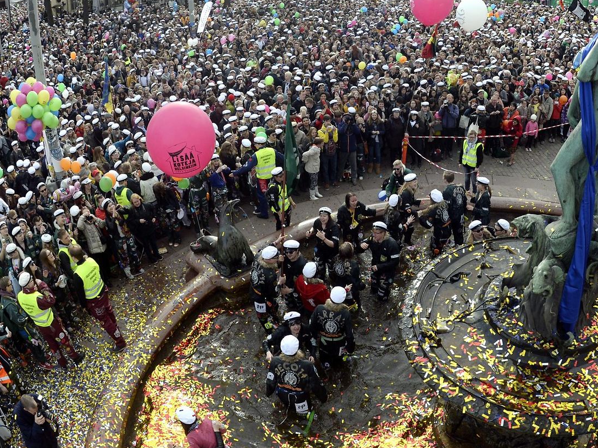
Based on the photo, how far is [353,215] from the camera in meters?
12.2

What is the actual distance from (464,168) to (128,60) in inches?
687

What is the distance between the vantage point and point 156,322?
10.7 m

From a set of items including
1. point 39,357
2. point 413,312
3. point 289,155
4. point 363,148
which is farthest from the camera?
point 363,148

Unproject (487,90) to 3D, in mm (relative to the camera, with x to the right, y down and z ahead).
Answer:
(5598, -3956, 19632)

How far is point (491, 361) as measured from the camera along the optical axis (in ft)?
26.9

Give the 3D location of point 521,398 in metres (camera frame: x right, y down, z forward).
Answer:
(2.58, 2.03, 7.69)

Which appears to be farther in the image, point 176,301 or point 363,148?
point 363,148

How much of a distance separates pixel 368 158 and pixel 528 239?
863 centimetres

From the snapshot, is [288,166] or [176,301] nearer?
[176,301]

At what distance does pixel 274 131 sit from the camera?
51.5 feet

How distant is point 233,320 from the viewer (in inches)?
444

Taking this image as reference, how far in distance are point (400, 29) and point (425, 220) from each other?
22624mm

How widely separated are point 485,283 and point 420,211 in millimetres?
4131

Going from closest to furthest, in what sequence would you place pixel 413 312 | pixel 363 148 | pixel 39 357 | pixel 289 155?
pixel 413 312 → pixel 39 357 → pixel 289 155 → pixel 363 148

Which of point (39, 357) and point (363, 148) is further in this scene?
point (363, 148)

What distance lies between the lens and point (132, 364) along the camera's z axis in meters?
9.83

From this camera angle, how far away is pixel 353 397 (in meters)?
9.42

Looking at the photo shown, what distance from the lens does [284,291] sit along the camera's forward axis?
1053cm

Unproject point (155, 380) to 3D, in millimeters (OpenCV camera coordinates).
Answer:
(-2079, 2281, 10036)

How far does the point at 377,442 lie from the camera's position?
8.72 meters

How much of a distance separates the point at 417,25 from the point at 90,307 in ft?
88.8

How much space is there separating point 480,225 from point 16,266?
757 centimetres
